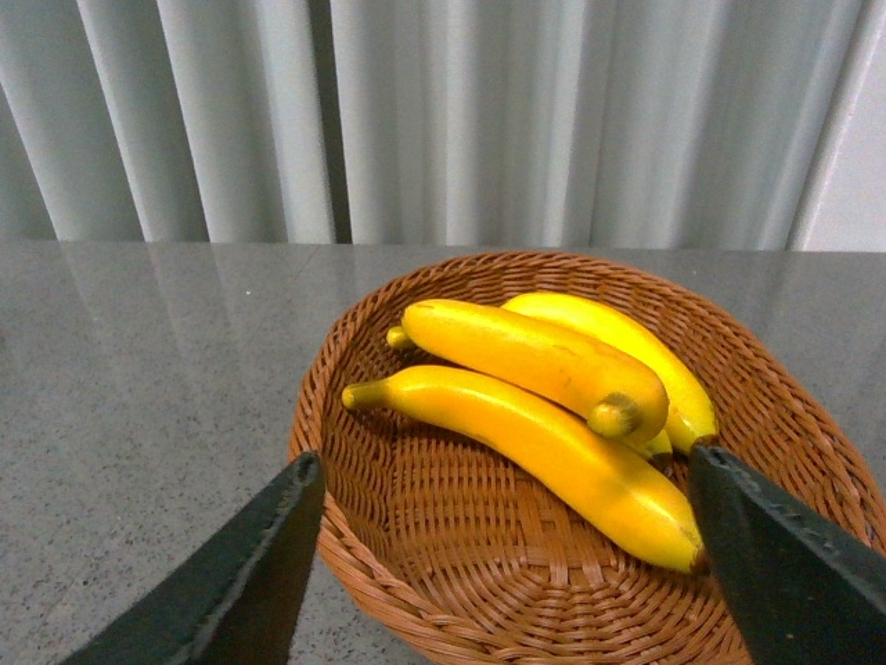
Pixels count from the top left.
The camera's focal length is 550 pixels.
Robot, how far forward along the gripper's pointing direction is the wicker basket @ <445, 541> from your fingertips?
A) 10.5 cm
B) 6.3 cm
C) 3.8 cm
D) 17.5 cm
A
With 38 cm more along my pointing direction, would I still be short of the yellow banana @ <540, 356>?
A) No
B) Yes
A
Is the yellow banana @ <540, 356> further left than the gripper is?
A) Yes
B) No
B
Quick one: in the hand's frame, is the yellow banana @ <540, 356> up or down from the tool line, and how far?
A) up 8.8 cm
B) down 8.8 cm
B
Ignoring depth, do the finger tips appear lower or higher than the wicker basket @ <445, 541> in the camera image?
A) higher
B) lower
A
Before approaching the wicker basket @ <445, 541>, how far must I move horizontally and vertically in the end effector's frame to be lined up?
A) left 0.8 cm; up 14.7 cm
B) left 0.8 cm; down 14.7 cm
B
